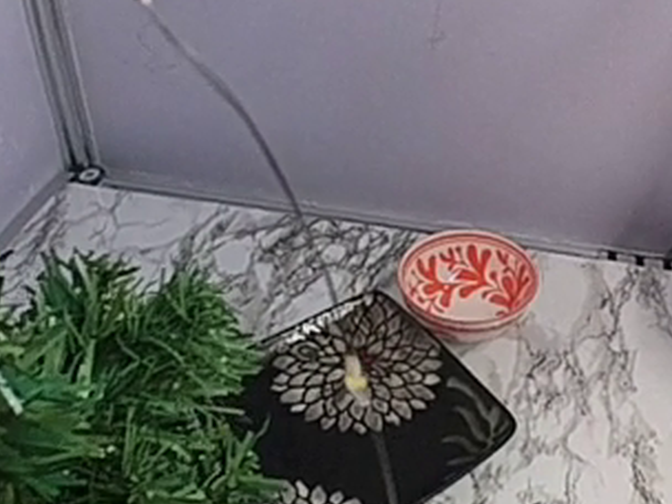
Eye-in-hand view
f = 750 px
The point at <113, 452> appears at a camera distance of 7 inches.
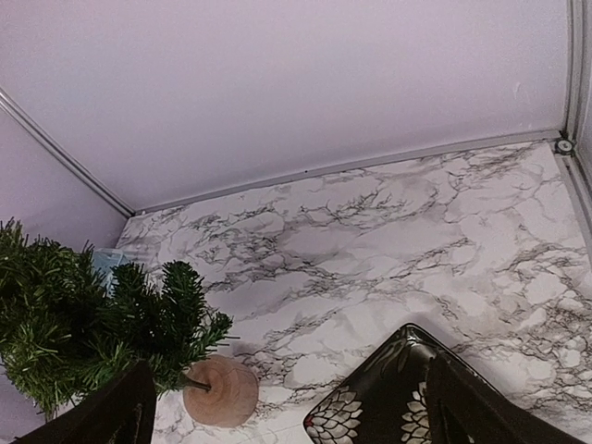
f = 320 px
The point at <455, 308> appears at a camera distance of 14 inches.
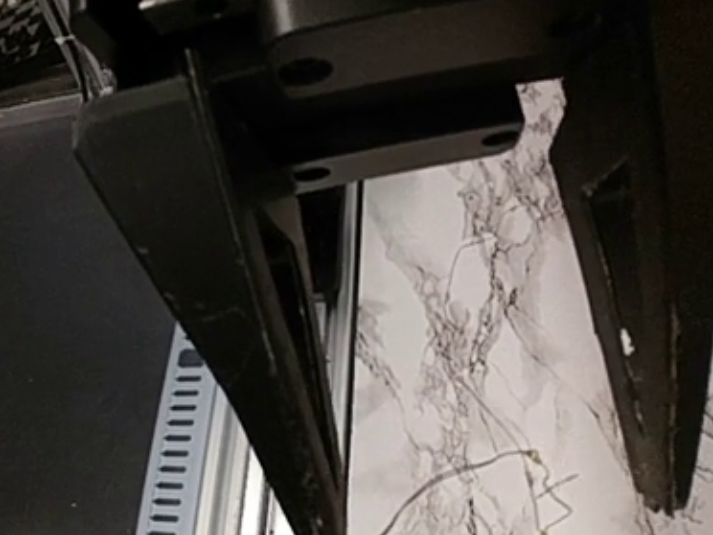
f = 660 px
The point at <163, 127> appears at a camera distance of 3 inches.
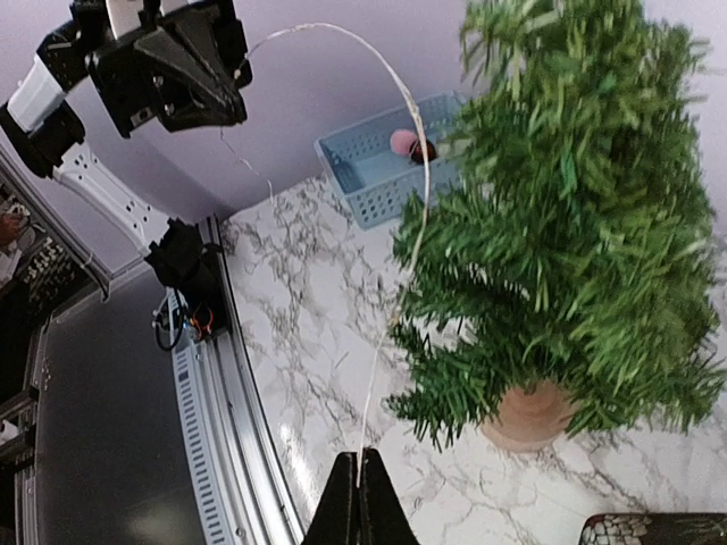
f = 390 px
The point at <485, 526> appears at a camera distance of 13 inches.
